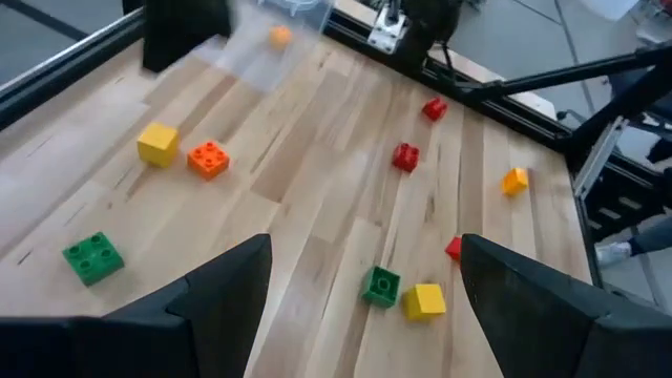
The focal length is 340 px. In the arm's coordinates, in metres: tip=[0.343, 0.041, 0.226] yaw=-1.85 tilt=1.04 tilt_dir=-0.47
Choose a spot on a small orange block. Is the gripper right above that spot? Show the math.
Small orange block: at (279, 38)
Going straight down, the gripper lands: below the image
Gap right in the image ≈ -0.045 m
Gap up in the image ≈ 0.348 m
Image right, in the arm's axes = (cos(yaw), sin(yaw)) = (cos(-1.85), sin(-1.85)) = (-0.276, -0.961)
Image up, in the arm's axes = (-sin(yaw), cos(yaw)) = (0.961, -0.276)
Move = gap right × image right + gap up × image up = -0.045 × (-0.276, -0.961) + 0.348 × (0.961, -0.276) = (0.347, -0.053) m
Target = tip + move = (0.343, 0.041) + (0.347, -0.053) = (0.690, -0.012) m
Distance to move = √(0.347² + (-0.053)²) = 0.351 m
Lined up (within 0.02 m)? 0.351 ≥ 0.02, so no
